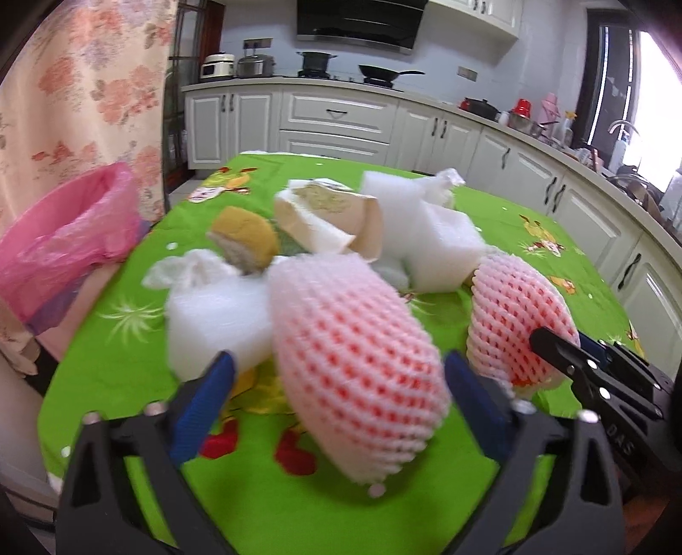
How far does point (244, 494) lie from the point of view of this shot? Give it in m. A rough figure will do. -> around 0.10 m
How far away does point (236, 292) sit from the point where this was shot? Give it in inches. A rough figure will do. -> around 6 in
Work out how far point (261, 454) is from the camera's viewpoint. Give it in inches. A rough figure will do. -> around 5 in
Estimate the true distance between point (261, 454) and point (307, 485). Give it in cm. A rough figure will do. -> around 3 cm
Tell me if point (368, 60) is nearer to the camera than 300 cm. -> yep
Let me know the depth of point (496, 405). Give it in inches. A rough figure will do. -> around 3 in
